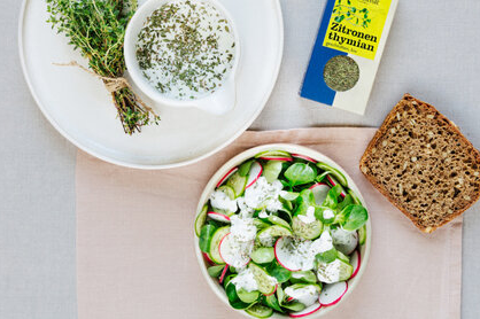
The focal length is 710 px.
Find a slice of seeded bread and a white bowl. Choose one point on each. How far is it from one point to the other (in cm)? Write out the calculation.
Slice of seeded bread: at (424, 164), depth ≈ 72.2 cm
White bowl: at (136, 74), depth ≈ 64.5 cm
Offset across the image ≈ 29.3 cm
Depth offset = 72.2 − 64.5 = 7.7 cm
Distance = √(offset across the image² + depth offset²) = √(29.3² + 7.7²) = 30.3 cm
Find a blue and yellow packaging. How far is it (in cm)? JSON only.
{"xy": [350, 40], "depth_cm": 71.0}
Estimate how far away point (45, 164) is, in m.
0.738
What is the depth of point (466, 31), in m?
0.734
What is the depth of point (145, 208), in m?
0.737
